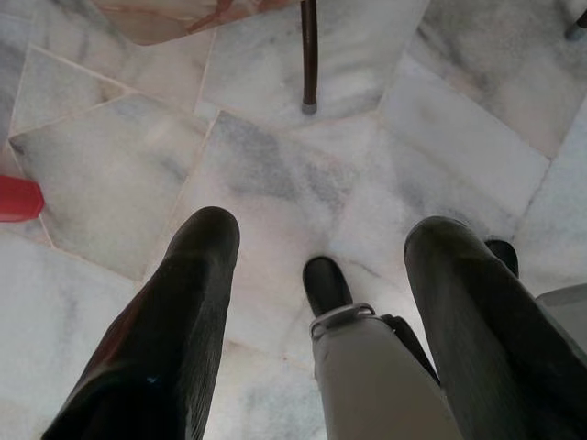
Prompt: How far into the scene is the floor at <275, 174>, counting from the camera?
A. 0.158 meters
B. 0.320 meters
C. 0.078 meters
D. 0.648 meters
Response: D. 0.648 meters

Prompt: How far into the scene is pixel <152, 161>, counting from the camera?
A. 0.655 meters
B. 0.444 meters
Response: A. 0.655 meters

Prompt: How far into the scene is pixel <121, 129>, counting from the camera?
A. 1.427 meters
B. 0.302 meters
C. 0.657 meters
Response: C. 0.657 meters

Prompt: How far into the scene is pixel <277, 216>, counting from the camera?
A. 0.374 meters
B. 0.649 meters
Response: B. 0.649 meters

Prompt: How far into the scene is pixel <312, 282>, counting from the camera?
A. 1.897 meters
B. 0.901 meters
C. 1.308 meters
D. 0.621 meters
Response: D. 0.621 meters

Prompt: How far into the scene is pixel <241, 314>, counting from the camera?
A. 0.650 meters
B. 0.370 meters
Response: A. 0.650 meters

